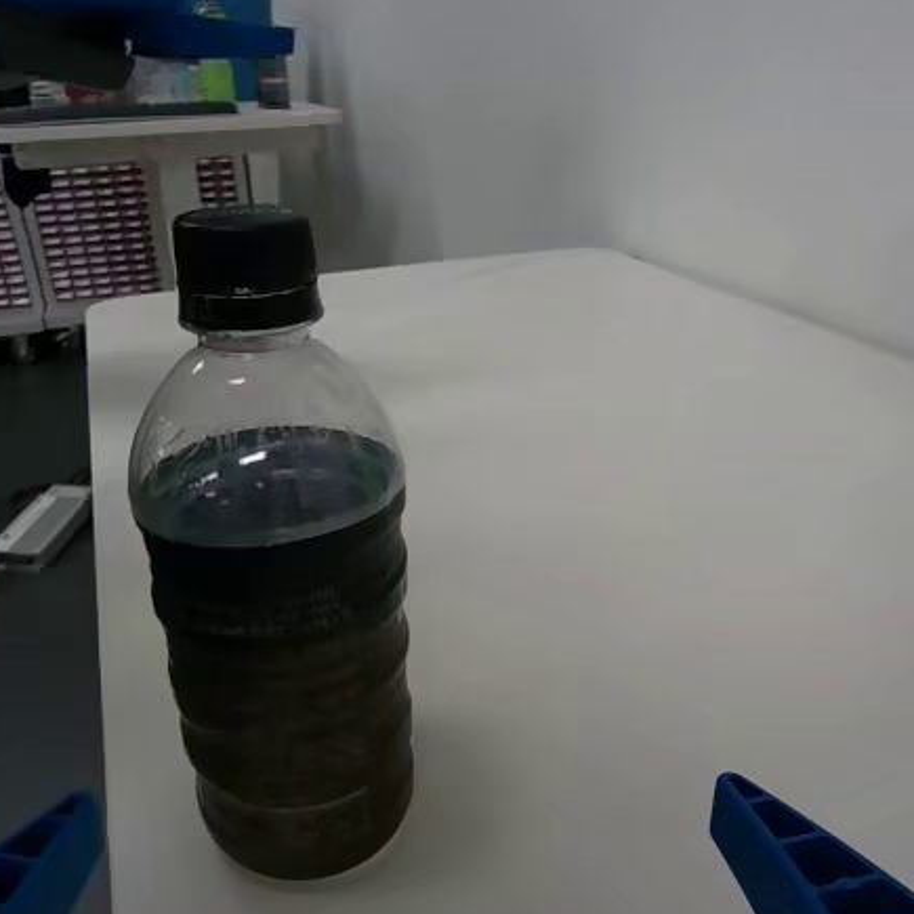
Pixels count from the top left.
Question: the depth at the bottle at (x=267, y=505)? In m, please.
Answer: 0.181 m

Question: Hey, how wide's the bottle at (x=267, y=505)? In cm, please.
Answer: 6.2 cm

